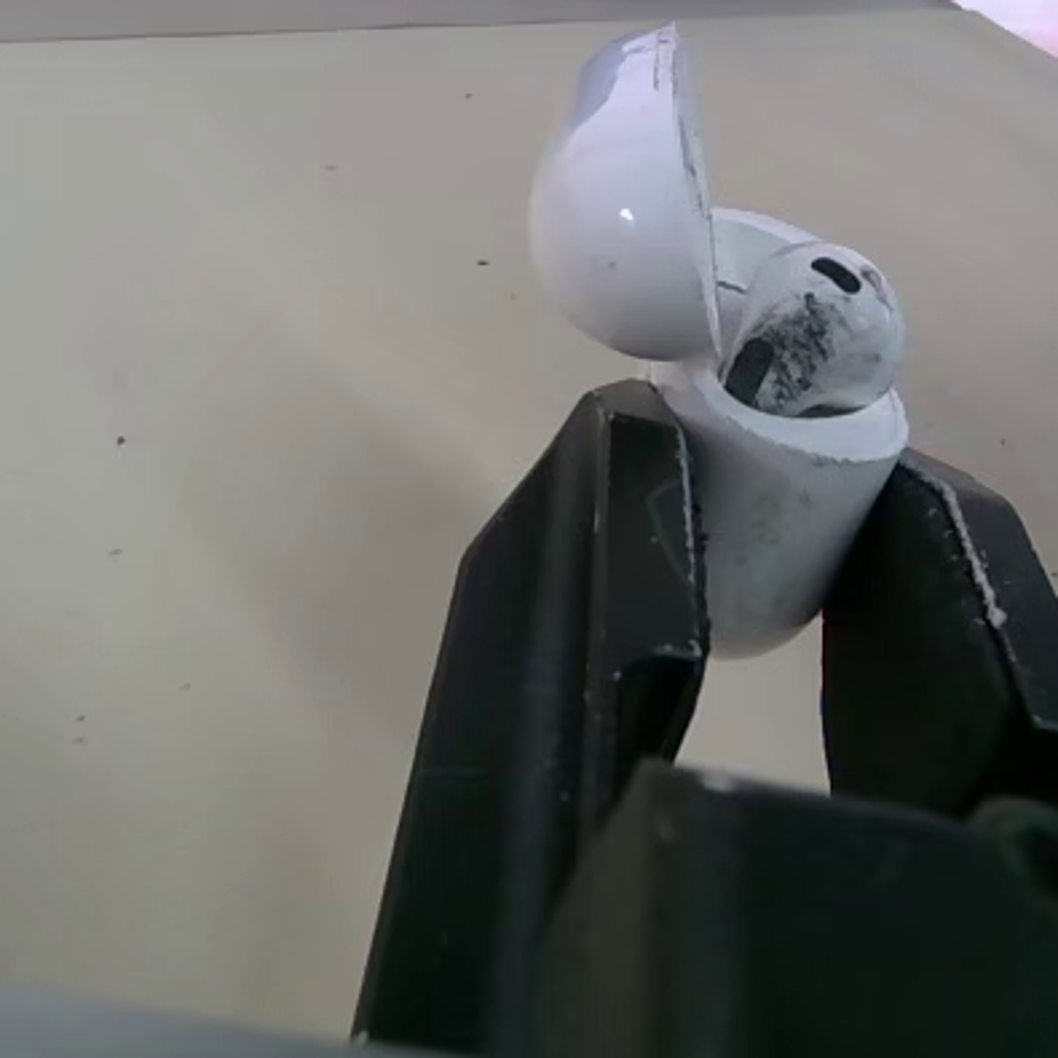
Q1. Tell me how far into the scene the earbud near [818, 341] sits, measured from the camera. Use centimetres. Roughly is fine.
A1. 8

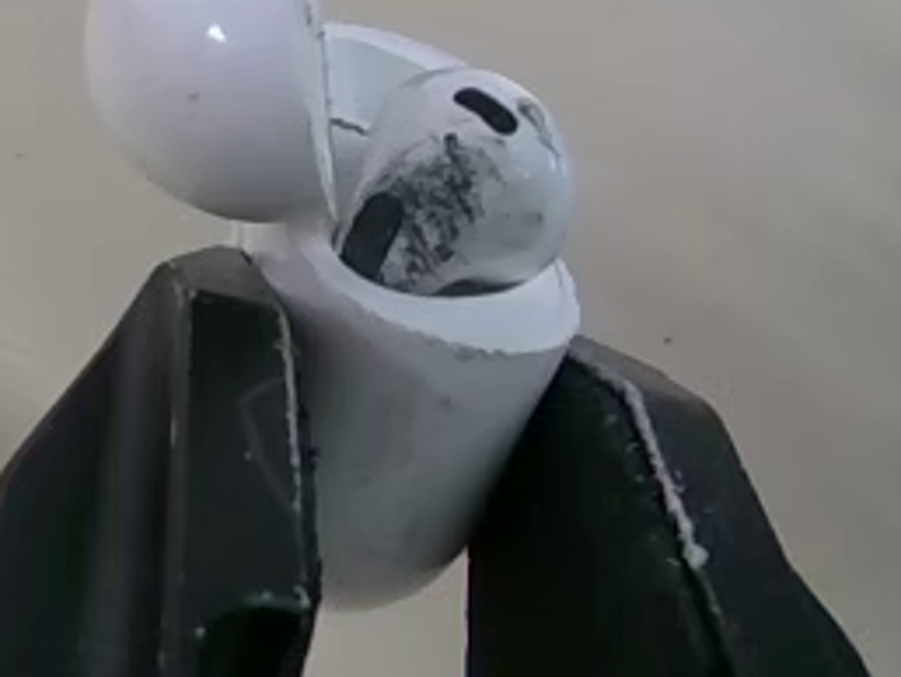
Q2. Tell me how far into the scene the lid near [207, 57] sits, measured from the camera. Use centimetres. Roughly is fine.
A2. 7

